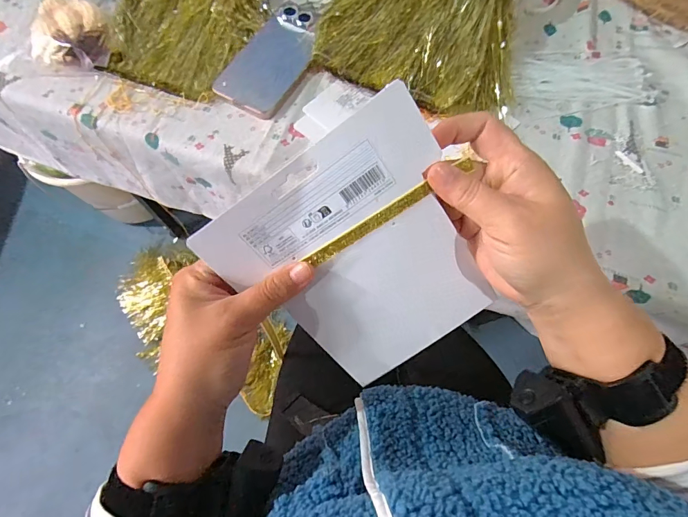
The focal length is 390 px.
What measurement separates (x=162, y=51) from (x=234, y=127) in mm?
119

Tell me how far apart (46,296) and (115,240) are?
0.778ft

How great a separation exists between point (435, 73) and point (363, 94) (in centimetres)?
7.7

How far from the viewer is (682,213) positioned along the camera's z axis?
0.368 metres

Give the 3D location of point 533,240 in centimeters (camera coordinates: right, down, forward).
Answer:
(10.7, -1.0, 22.1)

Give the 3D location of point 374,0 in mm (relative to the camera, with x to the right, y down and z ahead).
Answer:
(34, -281, 424)

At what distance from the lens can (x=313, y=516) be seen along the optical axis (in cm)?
20.5

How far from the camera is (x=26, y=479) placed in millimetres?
1022

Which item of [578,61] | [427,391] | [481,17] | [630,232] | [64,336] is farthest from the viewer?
[64,336]

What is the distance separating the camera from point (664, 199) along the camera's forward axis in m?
0.372

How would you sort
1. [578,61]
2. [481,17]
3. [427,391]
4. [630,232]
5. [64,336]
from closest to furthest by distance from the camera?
[427,391] < [630,232] < [481,17] < [578,61] < [64,336]

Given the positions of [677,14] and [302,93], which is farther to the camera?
[677,14]

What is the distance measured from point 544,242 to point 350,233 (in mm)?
114

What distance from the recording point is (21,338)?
109.3cm

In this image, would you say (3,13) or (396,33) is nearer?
(396,33)

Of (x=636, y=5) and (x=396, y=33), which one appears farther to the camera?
(x=636, y=5)

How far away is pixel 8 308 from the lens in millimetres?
1117

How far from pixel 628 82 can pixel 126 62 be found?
547mm

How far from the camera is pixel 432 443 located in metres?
0.288

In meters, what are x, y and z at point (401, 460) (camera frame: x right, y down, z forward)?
(0.040, 0.140, 0.270)

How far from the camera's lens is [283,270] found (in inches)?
9.99

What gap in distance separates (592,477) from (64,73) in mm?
597

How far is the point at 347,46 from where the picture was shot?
0.402 m
